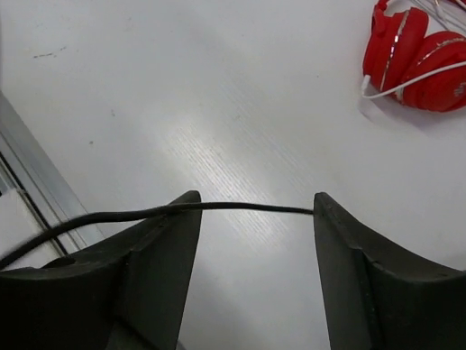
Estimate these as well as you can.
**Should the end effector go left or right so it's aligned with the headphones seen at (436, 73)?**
Right

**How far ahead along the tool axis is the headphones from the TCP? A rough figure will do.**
Around 8 inches

